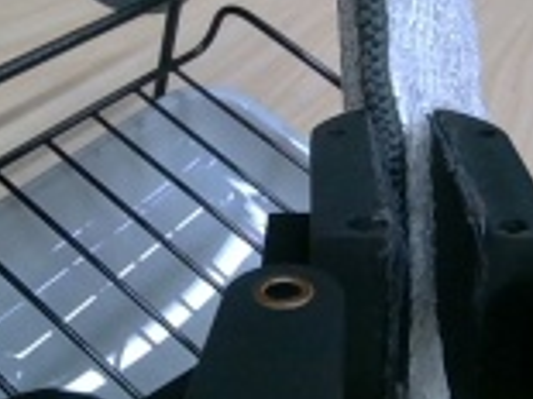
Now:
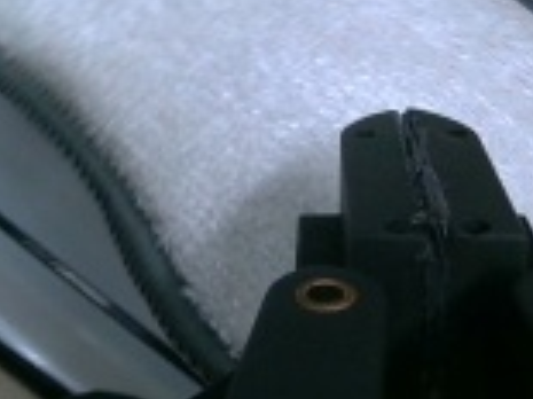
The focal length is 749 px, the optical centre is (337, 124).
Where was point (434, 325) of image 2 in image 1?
moved
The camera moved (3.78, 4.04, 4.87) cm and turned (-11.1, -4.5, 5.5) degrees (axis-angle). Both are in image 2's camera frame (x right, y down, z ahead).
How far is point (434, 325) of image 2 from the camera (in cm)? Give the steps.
In image 1: it moved, so can't triangulate
Estimated depth: about 7.7 cm
